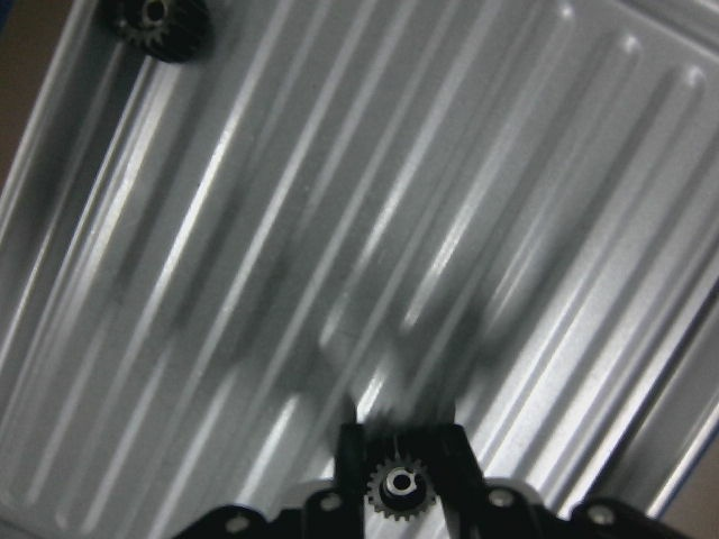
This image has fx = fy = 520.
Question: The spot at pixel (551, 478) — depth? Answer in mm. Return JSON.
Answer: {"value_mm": 158}

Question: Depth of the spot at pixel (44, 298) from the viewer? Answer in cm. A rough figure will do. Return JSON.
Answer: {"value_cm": 16}

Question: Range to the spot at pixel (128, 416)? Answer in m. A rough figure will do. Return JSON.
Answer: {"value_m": 0.16}

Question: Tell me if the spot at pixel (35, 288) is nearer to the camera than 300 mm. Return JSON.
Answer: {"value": true}

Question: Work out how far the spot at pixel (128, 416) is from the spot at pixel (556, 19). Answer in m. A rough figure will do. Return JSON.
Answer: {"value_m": 0.17}

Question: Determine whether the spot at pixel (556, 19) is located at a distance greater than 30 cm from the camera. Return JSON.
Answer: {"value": false}

